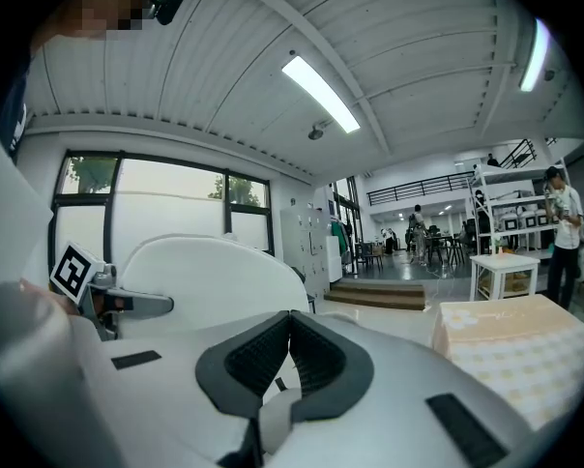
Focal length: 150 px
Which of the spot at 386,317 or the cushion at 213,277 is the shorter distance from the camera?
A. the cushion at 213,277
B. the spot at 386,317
A
